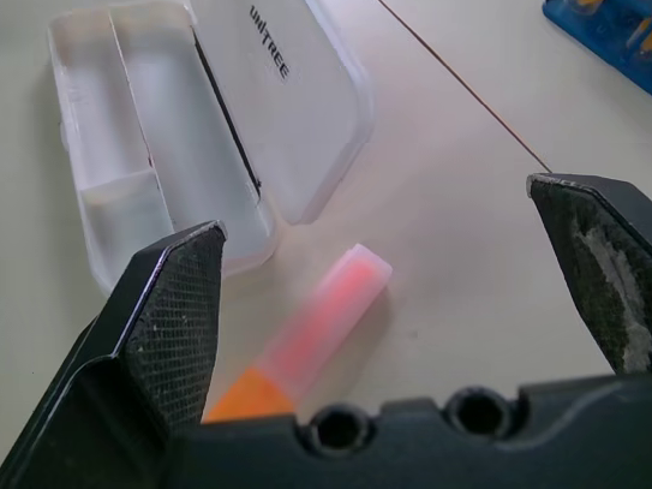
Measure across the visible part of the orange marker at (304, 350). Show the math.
Physical span: about 2.4 cm
Edges: (282, 331), (323, 365)
Span in the image = sqrt((323 - 282)^2 + (365 - 331)^2) = 53 px
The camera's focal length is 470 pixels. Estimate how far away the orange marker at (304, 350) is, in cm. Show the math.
Depth = focal length * physical span / span in the image = 470 * 2.4 / 53 = 21.3 cm
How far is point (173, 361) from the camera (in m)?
0.07
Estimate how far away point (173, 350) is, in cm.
7.3
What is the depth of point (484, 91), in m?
0.34
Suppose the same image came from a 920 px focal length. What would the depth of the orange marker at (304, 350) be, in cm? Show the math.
Depth = focal length * physical span / span in the image = 920 * 2.4 / 53 = 41.7 cm
